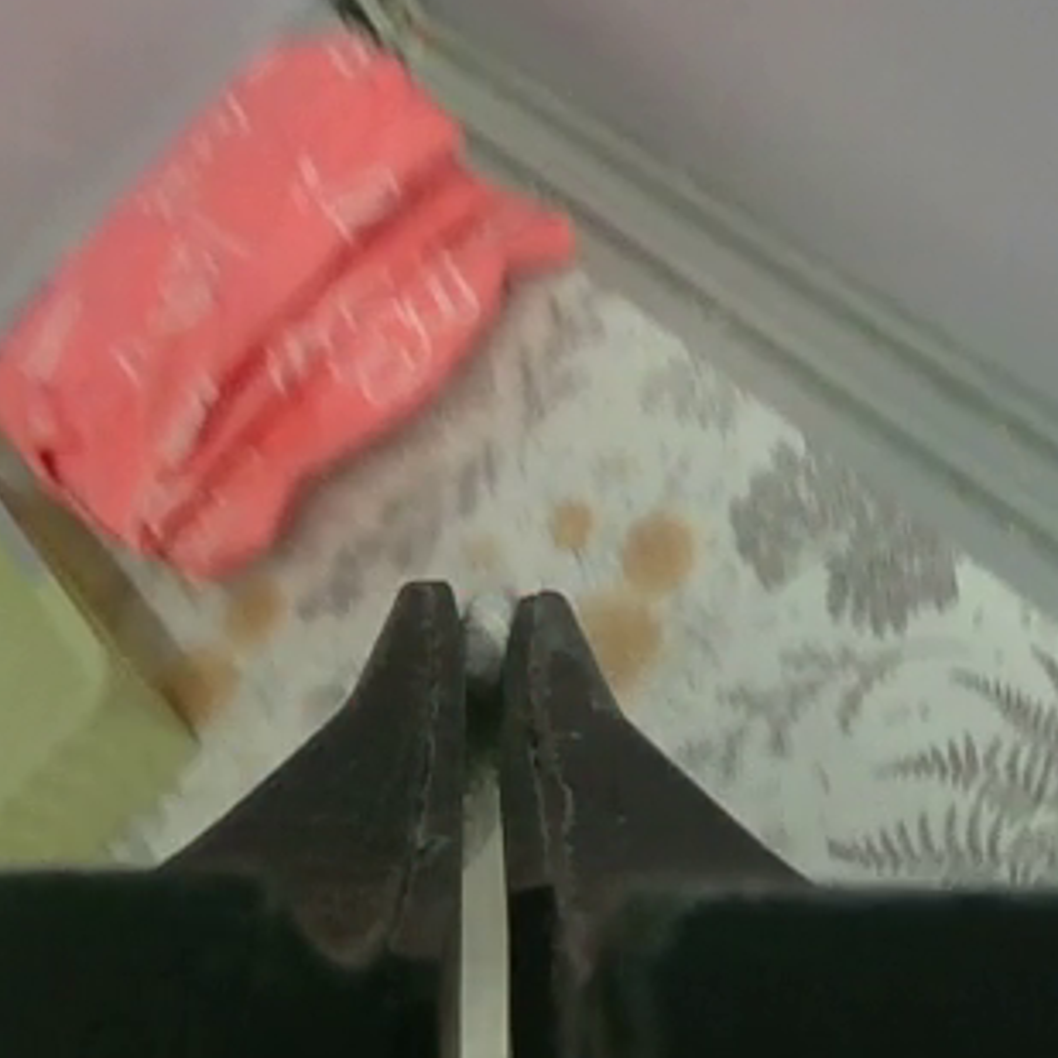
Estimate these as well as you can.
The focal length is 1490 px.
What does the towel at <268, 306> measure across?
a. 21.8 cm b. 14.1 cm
a
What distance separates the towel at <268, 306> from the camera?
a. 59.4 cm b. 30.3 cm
a
